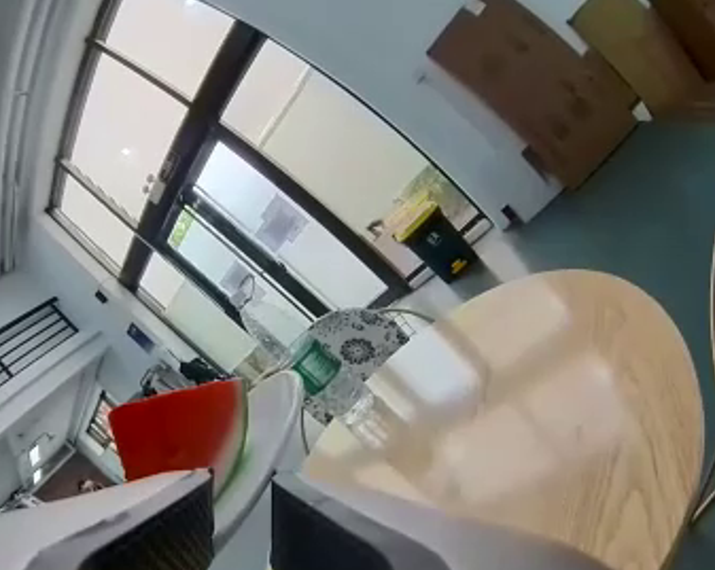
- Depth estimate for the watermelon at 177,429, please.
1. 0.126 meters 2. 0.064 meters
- 1
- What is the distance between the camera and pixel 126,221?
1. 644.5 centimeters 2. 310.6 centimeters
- 2
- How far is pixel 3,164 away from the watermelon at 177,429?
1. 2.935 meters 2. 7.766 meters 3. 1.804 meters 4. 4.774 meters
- 4
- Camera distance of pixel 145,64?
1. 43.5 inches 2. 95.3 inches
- 2
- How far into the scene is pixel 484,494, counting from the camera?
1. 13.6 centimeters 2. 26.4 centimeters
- 2
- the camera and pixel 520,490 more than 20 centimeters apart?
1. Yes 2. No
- 1
